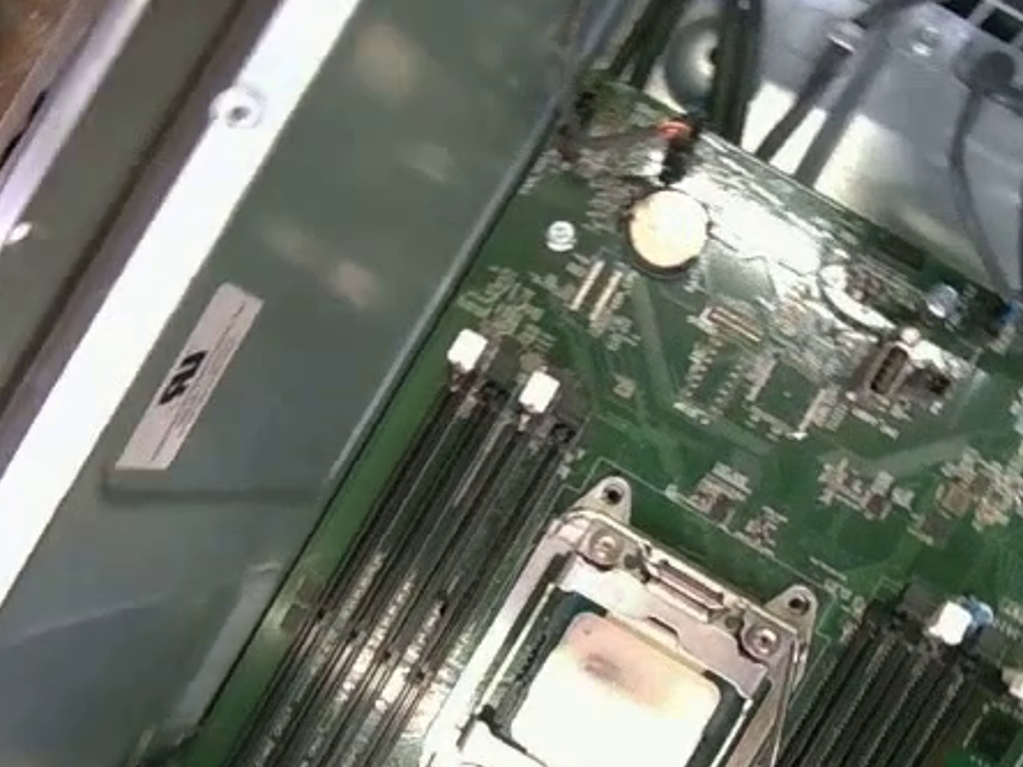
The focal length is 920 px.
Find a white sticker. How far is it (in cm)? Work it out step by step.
Position in the image: (203, 358)
Endpoints: (140, 469), (242, 291)
Size in pixels = √((242 − 140)² + (469 − 291)²) = 205 px
Actual size ≈ 3.0 cm
Distance from the camera = focal length × actual size / size in pixels = 920 × 3.0 / 205 = 13.5 cm
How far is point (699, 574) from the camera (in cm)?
23.3
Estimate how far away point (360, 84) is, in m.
0.129
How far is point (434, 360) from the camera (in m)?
0.241
